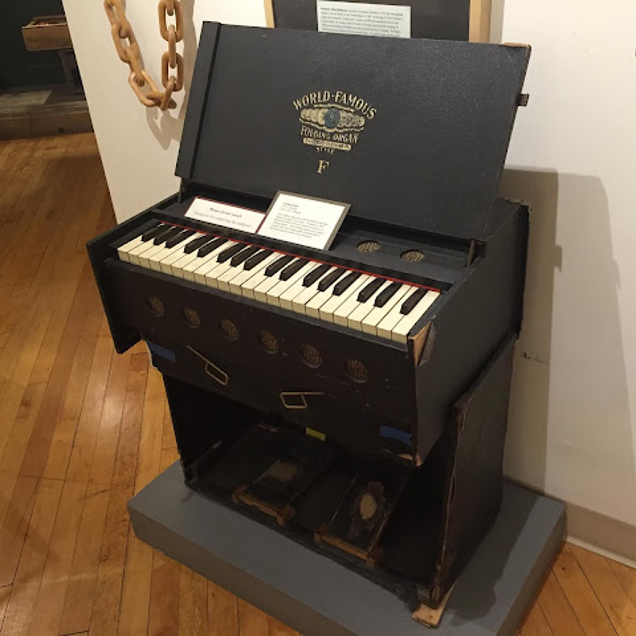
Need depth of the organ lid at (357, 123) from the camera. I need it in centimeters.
223.3 centimeters.

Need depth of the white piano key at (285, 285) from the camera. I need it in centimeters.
215.2 centimeters.

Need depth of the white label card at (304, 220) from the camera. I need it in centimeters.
226.9 centimeters.

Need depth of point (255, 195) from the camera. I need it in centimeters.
235.8 centimeters.

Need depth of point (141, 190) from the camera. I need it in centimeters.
304.0 centimeters.

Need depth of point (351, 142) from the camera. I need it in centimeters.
224.4 centimeters.

